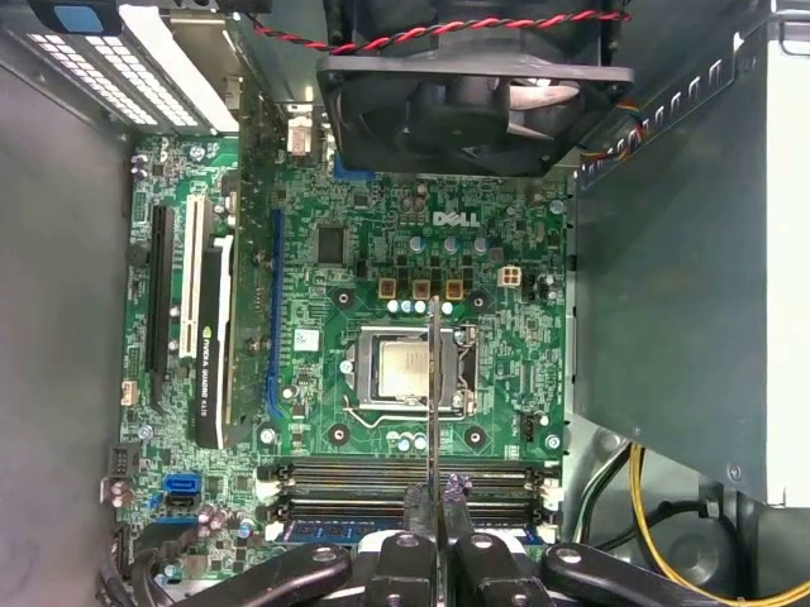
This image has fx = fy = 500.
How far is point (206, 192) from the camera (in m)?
0.279
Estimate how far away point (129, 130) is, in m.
0.272
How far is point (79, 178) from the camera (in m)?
0.238
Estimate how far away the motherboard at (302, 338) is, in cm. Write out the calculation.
Actual size ~ 24.4 cm
Edges: (125, 328), (564, 353)
Size in pixels = sqrt((564 - 125)**2 + (353 - 328)**2) = 440 px
Depth = focal length * actual size / size in pixels = 500 * 24.4 / 440 = 27.7 cm
